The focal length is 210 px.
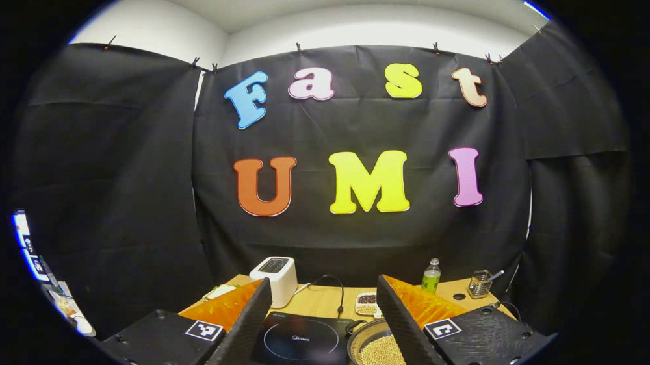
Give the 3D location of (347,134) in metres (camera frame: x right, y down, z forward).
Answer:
(0.097, -0.238, 0.883)

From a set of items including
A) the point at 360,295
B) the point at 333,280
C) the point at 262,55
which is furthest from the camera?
the point at 262,55

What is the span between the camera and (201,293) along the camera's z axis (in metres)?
0.800

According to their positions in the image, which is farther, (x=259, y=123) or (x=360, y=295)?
(x=259, y=123)

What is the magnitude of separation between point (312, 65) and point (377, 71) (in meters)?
0.330

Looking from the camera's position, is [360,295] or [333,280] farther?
[333,280]

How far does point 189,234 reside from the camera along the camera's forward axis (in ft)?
2.767

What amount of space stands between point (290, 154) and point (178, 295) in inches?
38.61

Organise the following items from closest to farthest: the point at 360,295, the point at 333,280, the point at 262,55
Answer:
the point at 360,295 → the point at 333,280 → the point at 262,55

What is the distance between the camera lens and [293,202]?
890 millimetres

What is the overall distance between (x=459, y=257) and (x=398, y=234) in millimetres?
341

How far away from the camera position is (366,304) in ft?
1.957

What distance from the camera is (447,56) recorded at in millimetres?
813

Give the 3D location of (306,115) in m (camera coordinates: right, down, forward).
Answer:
(-0.086, -0.352, 0.909)

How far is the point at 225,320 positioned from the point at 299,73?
1112 mm

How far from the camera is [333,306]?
612 mm

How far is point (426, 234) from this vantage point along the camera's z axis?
2.614ft

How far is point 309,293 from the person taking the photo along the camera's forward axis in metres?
0.710

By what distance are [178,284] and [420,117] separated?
4.825 ft

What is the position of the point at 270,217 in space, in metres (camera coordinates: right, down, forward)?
(-0.243, 0.175, 0.895)

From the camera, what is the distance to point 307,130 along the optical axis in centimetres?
90.7

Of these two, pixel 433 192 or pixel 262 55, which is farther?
pixel 262 55

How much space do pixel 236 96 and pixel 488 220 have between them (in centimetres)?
145.6
